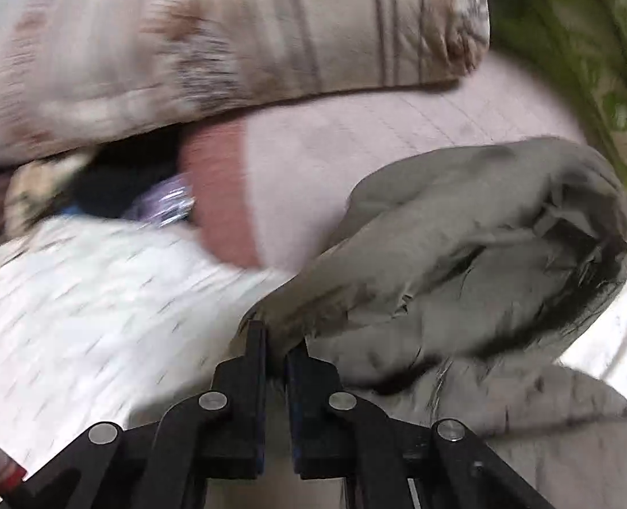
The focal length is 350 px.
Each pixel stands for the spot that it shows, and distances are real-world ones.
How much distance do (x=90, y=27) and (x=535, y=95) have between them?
0.48 m

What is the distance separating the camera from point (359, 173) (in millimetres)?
335

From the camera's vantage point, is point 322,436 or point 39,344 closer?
point 322,436

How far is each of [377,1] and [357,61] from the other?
2.35 inches

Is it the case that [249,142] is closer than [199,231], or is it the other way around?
[249,142]

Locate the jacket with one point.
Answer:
(475, 256)

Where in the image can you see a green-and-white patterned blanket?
(620,43)

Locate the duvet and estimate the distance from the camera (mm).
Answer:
(73,312), 378 mm

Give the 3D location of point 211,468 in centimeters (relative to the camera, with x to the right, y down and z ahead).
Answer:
(-2.0, 4.7, 6.4)

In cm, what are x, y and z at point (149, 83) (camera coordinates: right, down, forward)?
(-14.7, -15.7, 27.0)

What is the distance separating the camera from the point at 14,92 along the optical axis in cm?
26.5

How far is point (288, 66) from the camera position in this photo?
0.26 m

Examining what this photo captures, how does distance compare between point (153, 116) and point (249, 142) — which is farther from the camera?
point (249, 142)

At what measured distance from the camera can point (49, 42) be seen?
0.25 m

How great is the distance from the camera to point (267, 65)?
262 millimetres

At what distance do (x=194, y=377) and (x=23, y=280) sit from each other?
1.088 feet

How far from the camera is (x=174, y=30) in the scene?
23.5 centimetres

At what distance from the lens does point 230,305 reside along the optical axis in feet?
1.30

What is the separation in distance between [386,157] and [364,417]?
29.1cm

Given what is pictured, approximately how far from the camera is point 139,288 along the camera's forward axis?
402 mm
